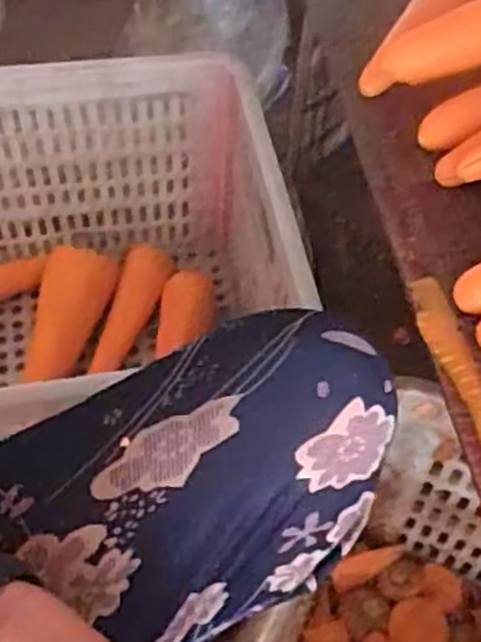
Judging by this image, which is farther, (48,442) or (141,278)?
(141,278)

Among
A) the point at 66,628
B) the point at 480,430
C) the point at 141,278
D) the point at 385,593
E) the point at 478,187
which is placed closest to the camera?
the point at 66,628

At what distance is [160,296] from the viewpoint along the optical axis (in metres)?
0.897

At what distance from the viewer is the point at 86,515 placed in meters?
0.401

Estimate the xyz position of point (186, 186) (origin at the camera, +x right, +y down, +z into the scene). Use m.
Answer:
(-0.059, -0.149, 0.917)

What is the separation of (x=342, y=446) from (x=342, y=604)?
0.412 m

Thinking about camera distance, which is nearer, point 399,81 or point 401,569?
point 399,81

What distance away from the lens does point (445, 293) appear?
1.820 ft

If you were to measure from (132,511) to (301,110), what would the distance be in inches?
27.70

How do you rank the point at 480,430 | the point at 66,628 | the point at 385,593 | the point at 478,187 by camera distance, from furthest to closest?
the point at 385,593, the point at 478,187, the point at 480,430, the point at 66,628

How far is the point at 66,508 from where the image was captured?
0.402 meters

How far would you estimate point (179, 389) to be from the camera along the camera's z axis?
1.383 ft

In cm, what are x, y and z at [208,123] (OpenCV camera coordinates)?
(-3.2, -20.0, 83.9)

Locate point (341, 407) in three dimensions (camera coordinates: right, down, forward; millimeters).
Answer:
(52, 44, 417)

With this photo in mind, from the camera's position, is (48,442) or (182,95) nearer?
(48,442)

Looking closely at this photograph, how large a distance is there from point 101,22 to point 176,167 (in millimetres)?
535

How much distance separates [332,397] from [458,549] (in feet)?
1.308

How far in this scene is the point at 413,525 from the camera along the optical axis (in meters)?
0.753

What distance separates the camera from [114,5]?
1275 millimetres

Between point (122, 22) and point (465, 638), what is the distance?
1017mm

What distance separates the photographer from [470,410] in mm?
512

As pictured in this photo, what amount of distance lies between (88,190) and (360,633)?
20.94 inches

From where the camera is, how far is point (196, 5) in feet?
3.803
